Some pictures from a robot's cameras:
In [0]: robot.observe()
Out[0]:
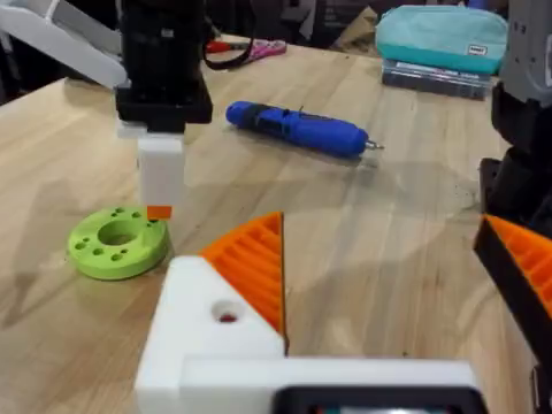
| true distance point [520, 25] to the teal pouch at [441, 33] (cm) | 42.5 |
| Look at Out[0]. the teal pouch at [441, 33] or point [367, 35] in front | teal pouch at [441, 33] |
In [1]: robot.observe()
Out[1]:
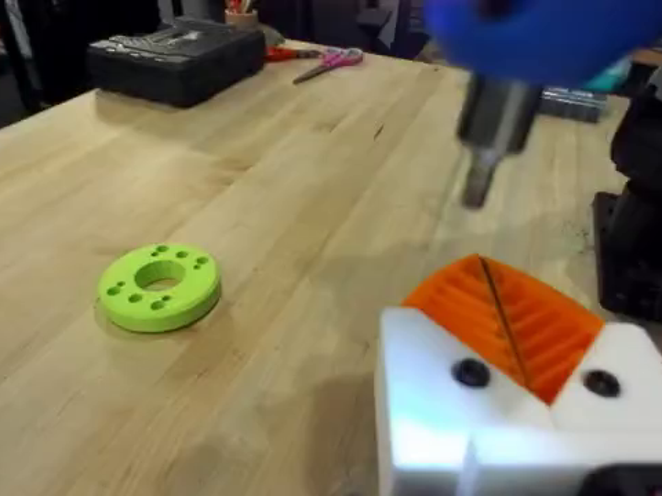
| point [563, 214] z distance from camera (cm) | 53.1 |
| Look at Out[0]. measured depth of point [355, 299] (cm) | 36.9 |
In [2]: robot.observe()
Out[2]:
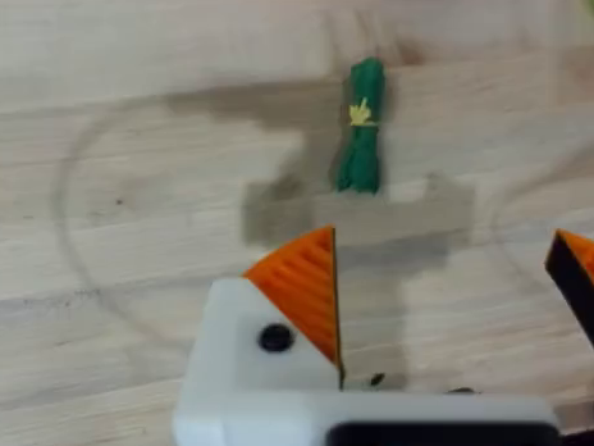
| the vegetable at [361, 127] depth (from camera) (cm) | 35.0 |
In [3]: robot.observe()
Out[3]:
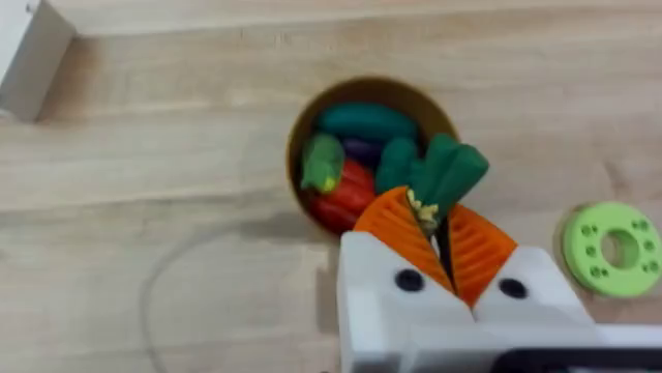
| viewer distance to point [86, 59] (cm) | 41.2 |
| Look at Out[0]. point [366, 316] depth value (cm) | 35.4 |
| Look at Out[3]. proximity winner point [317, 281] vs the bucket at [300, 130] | bucket at [300, 130] |
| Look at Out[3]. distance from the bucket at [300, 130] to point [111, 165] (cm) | 21.8 |
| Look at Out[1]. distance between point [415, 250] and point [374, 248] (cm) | 3.9 |
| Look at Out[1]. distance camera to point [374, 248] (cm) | 47.1 |
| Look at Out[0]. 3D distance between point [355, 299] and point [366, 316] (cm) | 2.0 |
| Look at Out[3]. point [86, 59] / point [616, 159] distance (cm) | 58.2 |
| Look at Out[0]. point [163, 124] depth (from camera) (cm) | 30.5 |
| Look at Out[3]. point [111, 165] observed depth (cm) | 38.8 |
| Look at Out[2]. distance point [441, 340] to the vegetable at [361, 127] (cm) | 20.1 |
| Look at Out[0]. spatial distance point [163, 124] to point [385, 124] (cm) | 43.8 |
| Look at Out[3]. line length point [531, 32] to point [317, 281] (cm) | 36.6 |
